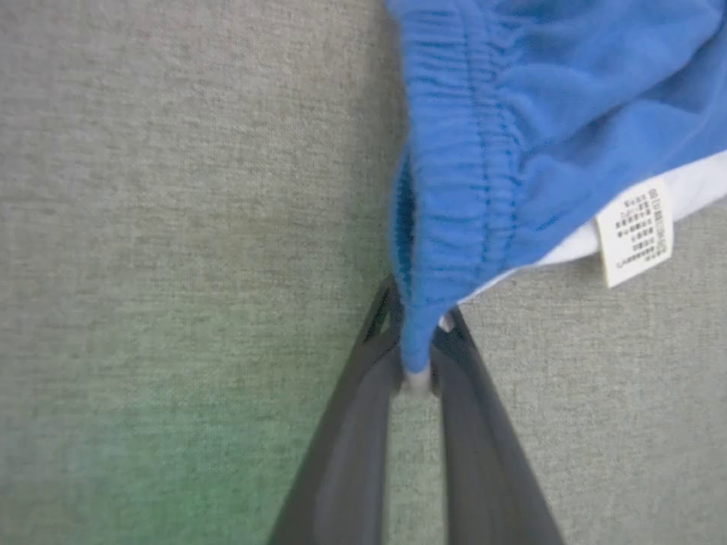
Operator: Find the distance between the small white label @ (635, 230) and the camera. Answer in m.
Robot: 0.10 m
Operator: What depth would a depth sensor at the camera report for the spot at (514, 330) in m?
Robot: 0.10 m
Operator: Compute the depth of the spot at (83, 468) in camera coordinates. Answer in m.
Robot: 0.08 m
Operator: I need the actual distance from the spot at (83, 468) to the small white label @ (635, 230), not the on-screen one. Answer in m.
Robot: 0.15 m
